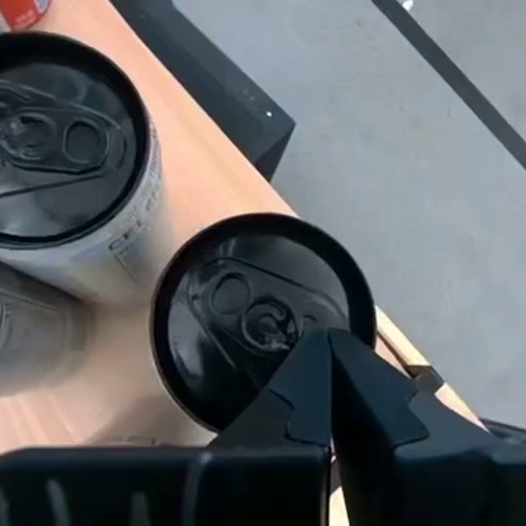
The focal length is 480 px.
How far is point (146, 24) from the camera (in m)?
0.824
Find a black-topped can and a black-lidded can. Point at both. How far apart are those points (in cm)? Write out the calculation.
Black-topped can: at (32, 154), depth ≈ 11.3 cm
Black-lidded can: at (263, 279), depth ≈ 11.8 cm
Offset across the image ≈ 6.3 cm
Depth offset = 11.8 − 11.3 = 0.5 cm
Straight-line distance = √(offset across the image² + depth offset²) = √(6.3² + 0.5²) = 6.3 cm
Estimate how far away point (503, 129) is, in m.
1.512
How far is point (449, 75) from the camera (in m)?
1.513
